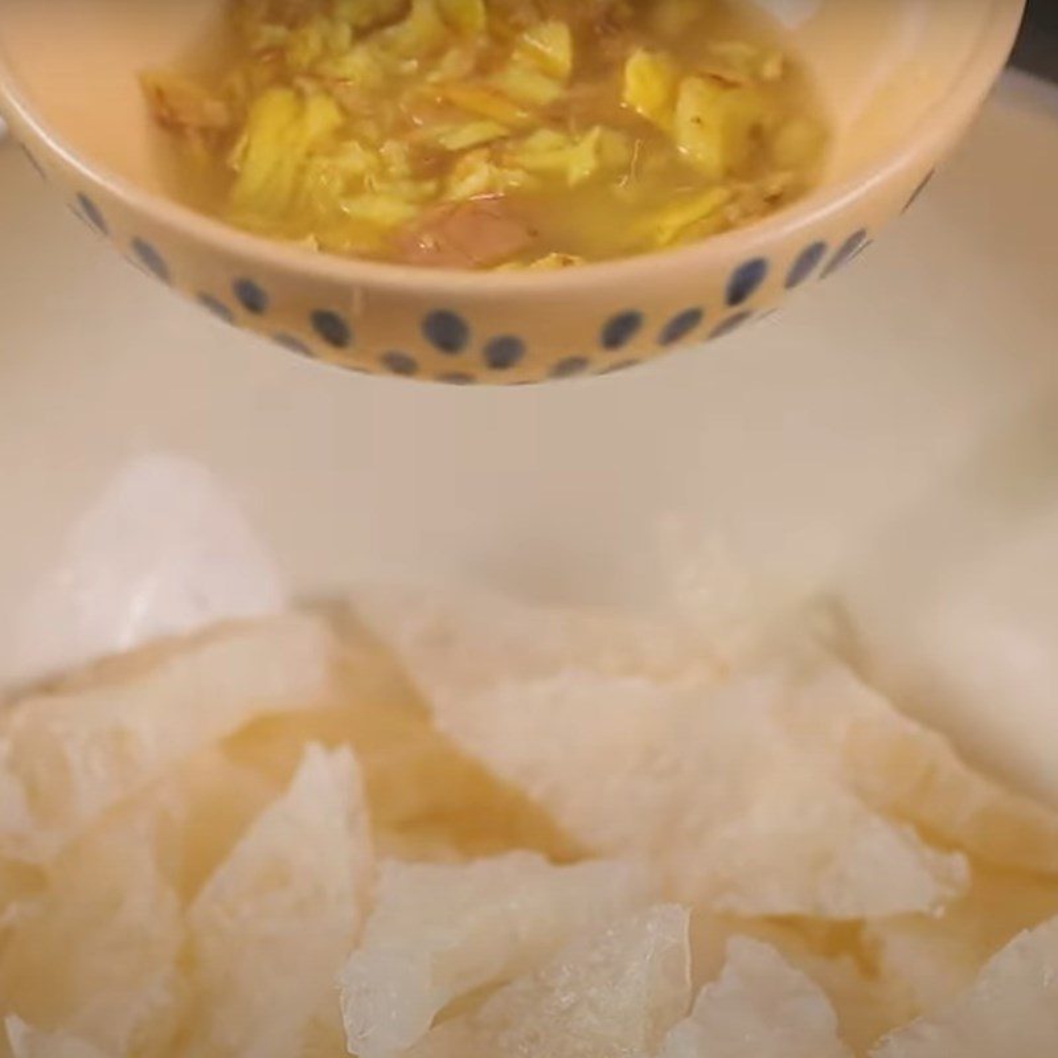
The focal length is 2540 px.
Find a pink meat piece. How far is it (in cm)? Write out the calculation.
Pixel: (467, 236)
Endpoints: (398, 246), (529, 226)
Size in pixels = sqrt((529 - 398)^2 + (246 - 226)^2) = 133 px
Actual size ≈ 1.6 cm
Depth = focal length * actual size / size in pixels = 2540 * 1.6 / 133 = 30.6 cm
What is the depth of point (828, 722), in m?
0.371
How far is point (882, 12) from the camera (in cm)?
32.5
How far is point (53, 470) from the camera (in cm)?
37.2
